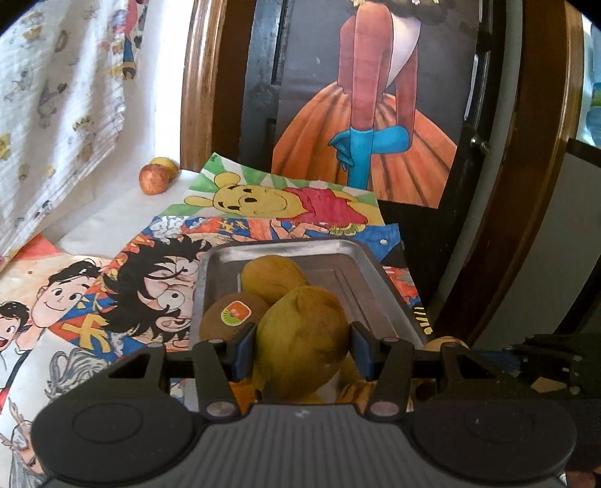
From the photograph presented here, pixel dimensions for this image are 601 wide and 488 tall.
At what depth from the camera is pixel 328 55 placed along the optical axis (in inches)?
24.12

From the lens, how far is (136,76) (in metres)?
0.378

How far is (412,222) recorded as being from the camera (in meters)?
0.927

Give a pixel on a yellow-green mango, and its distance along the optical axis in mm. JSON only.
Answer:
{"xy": [300, 342], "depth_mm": 117}

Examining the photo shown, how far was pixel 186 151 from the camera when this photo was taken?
543 millimetres

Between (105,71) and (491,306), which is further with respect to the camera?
(491,306)

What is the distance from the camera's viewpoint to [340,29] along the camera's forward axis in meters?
0.568

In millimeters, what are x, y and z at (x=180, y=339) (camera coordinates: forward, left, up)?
(217, 106, -68)

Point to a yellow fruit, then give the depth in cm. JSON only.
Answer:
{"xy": [165, 165], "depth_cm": 49.6}

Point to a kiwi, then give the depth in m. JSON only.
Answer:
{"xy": [233, 319], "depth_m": 0.188}

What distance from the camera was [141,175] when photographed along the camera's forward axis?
1.450 feet

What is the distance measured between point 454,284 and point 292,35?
3.321 feet

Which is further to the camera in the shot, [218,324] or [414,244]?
[414,244]

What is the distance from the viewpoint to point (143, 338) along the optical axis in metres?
0.209

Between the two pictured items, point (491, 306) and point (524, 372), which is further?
point (491, 306)

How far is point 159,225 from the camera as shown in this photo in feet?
1.227

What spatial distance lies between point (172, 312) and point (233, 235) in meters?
0.153

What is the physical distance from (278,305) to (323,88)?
732 millimetres

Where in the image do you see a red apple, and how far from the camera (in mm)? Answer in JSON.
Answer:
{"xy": [153, 179], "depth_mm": 445}

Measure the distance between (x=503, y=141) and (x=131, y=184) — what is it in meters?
1.050

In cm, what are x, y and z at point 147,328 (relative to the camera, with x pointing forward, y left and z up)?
(21.9, 14.0, -6.2)
